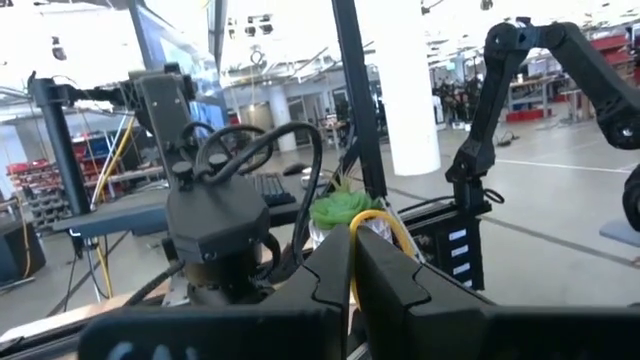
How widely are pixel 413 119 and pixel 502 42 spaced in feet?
10.91

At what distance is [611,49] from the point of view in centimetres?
445.8

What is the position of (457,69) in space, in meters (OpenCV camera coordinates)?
(2.026, -1.707, 4.842)

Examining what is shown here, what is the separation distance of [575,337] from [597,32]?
247.43 inches

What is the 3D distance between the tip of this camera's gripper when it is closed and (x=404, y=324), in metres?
0.05

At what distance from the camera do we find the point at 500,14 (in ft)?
14.92

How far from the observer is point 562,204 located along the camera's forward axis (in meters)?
2.67

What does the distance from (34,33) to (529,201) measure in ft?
17.37

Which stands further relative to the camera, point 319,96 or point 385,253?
point 319,96

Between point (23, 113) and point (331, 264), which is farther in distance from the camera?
point (23, 113)

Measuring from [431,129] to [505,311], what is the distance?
398.7cm

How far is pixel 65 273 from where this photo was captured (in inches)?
126.64

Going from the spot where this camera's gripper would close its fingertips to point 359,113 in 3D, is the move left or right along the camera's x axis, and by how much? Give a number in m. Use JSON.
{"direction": "right", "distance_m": 0.060}

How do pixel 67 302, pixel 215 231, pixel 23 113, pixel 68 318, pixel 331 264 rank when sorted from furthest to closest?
1. pixel 23 113
2. pixel 67 302
3. pixel 68 318
4. pixel 215 231
5. pixel 331 264

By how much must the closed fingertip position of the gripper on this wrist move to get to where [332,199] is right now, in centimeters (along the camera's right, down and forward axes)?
(0.5, 0.7, 40.5)

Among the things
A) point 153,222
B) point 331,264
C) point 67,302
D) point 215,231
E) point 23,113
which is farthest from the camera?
point 23,113

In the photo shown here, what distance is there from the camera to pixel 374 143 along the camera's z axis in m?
0.63

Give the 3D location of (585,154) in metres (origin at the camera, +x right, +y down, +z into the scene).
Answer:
(3.152, -0.342, 3.840)

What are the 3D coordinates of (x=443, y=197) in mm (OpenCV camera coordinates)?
(316, 38, 847)

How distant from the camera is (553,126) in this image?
5.31 m

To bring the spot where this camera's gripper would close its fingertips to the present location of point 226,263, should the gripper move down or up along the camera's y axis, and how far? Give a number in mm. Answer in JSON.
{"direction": "down", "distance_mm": 34}

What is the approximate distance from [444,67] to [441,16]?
0.71 m

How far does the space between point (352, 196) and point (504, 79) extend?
0.35 metres

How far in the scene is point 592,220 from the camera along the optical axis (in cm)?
232.3

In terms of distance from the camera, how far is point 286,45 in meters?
4.56

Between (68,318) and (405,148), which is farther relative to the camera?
(405,148)

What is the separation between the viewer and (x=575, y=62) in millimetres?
506
